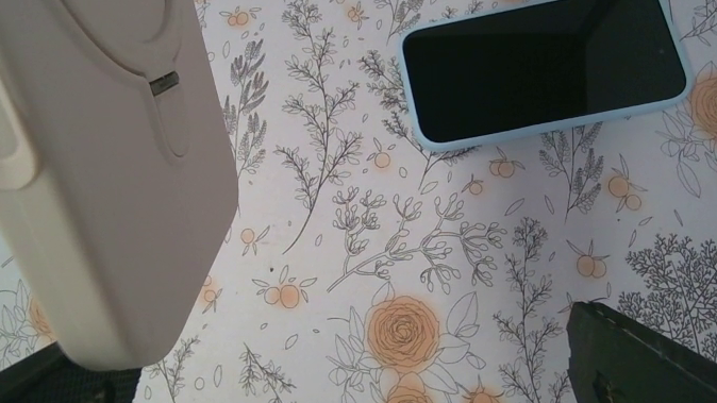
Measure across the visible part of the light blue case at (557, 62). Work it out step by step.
Physical size ≈ 15.2 cm
Edges: (405, 93), (678, 38)
Apparent size = √((678 − 405)² + (93 − 38)²) = 278 px
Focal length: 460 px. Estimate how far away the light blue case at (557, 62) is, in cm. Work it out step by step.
Distance from the camera = focal length × physical size / apparent size = 460 × 15.2 / 278 = 25.2 cm
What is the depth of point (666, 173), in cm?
24.7
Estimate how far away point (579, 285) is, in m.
0.241
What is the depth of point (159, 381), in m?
0.255
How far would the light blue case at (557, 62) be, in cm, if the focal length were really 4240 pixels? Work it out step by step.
Distance from the camera = focal length × physical size / apparent size = 4240 × 15.2 / 278 = 231.8 cm
